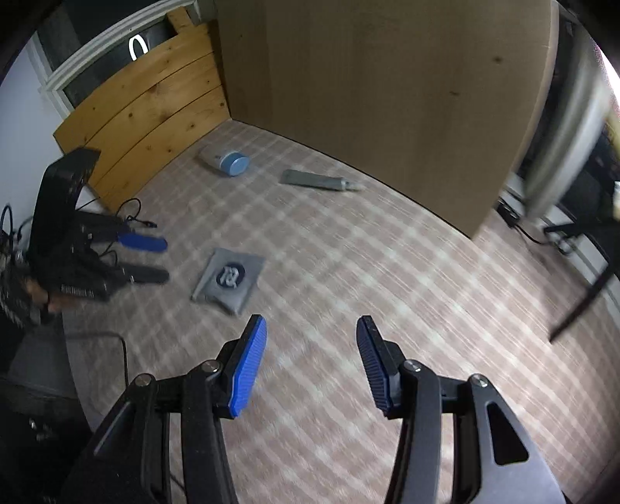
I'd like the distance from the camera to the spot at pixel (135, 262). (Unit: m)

It's 0.317 meters away.

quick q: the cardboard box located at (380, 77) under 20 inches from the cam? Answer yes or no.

yes

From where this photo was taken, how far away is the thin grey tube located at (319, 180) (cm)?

About 31.2 centimeters from the camera.

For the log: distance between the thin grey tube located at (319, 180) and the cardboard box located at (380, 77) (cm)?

Straight line: 16.1 centimeters.

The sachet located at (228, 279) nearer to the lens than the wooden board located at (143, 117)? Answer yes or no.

yes

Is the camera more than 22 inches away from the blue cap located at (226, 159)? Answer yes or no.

no

